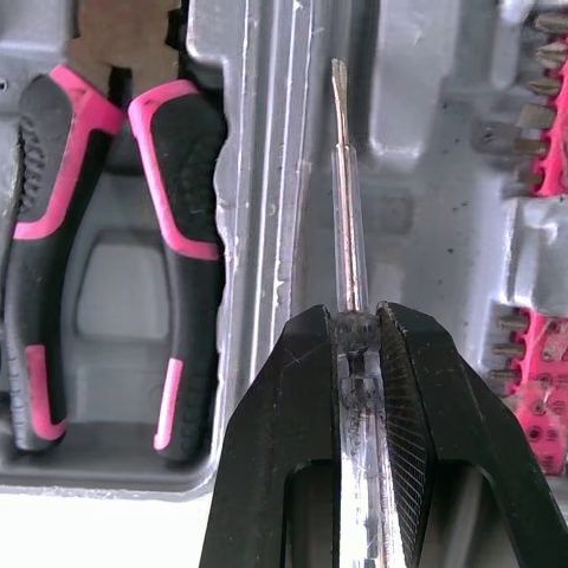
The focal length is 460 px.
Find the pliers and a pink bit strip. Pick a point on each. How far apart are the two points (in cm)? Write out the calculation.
Pliers: at (70, 121), depth ≈ 10.9 cm
Pink bit strip: at (94, 113), depth ≈ 11.1 cm
Gap across the image ≈ 0.6 cm
Depth gap = 11.1 − 10.9 = 0.2 cm
Straight-line distance = √(gap across the image² + depth gap²) = √(0.6² + 0.2²) = 0.6 cm
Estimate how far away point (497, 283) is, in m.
0.128
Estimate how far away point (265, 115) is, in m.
0.112
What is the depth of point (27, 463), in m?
0.121
